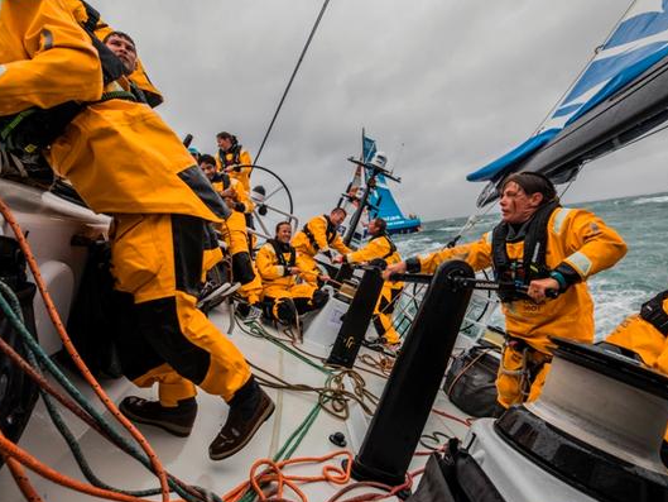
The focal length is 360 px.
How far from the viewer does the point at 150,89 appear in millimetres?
1671

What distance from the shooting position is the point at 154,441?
4.50ft

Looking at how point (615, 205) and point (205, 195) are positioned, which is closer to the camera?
point (205, 195)

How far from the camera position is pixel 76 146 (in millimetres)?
1159

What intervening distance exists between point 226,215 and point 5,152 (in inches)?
33.6

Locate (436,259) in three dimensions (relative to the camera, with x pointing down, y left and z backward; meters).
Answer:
(0.06, -0.67, -2.30)

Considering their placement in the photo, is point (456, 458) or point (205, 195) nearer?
point (456, 458)

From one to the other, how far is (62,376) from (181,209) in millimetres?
589

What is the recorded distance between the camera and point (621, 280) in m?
7.63

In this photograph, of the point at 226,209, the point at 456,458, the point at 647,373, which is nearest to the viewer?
the point at 647,373

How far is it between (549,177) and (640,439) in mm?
2304

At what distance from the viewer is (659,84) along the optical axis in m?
1.43

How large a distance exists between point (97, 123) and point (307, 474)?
138 cm

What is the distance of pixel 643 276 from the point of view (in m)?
7.43

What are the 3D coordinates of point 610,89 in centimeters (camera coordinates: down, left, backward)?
(-93, -160, -199)

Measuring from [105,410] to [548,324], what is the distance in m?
2.06

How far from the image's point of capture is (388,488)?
130cm

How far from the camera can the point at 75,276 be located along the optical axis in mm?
1433

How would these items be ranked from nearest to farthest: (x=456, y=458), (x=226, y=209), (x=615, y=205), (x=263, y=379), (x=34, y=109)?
(x=456, y=458), (x=34, y=109), (x=226, y=209), (x=263, y=379), (x=615, y=205)

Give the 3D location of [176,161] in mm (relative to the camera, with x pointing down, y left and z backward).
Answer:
(-299, 522, -1242)

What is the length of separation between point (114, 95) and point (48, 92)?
232mm

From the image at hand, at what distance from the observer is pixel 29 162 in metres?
1.55

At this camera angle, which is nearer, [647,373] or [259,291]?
[647,373]
